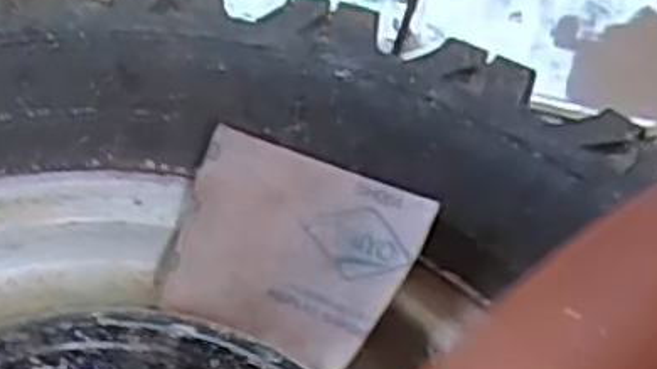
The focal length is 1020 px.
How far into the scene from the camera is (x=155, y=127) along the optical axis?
0.54 m

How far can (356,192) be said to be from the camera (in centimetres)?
51.9

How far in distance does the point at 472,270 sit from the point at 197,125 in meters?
0.16

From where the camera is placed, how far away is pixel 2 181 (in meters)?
0.52

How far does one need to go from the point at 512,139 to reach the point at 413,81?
0.211ft

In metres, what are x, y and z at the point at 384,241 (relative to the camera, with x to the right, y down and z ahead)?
(0.027, 0.028, 0.510)

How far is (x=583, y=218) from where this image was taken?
0.53 meters

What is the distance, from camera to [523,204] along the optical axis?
0.53 m

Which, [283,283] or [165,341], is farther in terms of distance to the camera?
[283,283]

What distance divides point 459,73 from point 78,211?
0.752ft

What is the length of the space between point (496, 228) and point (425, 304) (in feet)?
0.18

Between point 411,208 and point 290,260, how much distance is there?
6.9 centimetres

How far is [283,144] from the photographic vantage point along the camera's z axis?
53.3cm

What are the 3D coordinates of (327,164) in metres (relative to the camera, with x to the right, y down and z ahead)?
(-0.001, -0.010, 0.525)

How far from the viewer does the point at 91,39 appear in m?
0.57

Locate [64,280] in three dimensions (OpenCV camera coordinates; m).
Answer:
(-0.140, 0.051, 0.532)

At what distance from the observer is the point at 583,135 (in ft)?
1.87

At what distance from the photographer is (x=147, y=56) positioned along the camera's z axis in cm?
55.3

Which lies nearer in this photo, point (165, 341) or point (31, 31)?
point (165, 341)

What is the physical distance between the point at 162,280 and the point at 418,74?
0.18 meters
